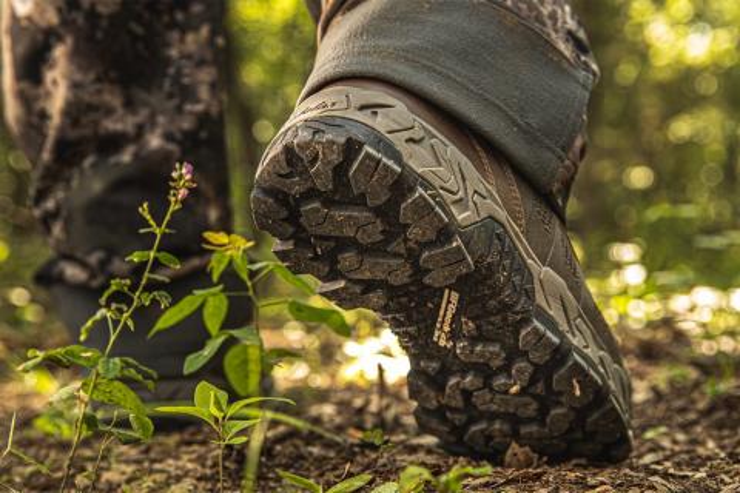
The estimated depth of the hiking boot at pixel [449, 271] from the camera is 830 mm.
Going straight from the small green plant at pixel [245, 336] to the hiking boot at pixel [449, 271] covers 139 mm.
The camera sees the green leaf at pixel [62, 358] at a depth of 816 mm.
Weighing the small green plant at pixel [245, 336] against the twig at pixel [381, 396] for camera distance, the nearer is the small green plant.
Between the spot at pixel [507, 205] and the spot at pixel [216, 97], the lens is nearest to the spot at pixel [507, 205].
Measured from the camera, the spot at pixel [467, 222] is 829 mm away.
